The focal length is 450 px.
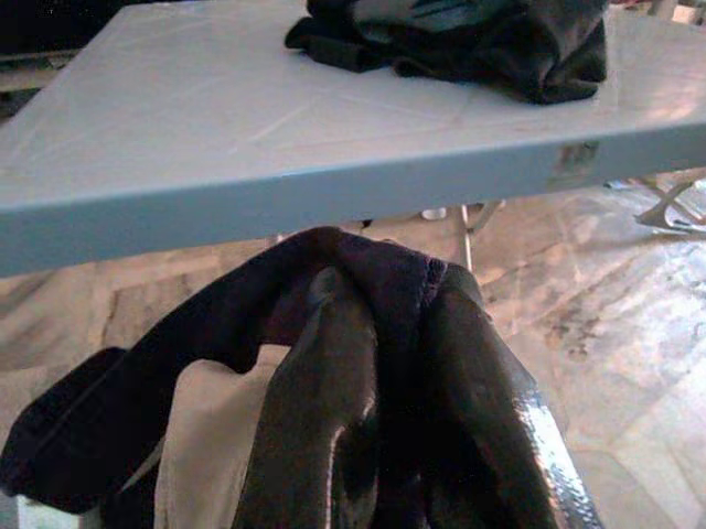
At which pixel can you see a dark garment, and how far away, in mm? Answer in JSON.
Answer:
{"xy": [211, 320], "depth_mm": 131}

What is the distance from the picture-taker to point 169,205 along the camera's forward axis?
0.247 metres

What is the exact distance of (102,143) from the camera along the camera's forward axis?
0.285 metres

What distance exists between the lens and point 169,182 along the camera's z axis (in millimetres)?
242

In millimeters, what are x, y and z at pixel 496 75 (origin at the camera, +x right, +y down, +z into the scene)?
(119, -158, 376)

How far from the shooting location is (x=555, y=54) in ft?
1.086

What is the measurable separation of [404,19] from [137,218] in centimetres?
29.2

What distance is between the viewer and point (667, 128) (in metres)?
0.313

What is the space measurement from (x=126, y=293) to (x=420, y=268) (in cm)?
139.1

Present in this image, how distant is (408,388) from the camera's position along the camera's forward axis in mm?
72

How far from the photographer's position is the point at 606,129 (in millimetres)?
302

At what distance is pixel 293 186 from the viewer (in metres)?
0.259

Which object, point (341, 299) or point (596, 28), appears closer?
point (341, 299)

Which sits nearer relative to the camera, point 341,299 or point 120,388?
point 341,299

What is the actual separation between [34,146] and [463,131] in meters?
0.276

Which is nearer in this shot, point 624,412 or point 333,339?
point 333,339

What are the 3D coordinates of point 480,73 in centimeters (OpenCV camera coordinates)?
(10.6, -16.2, 38.1)
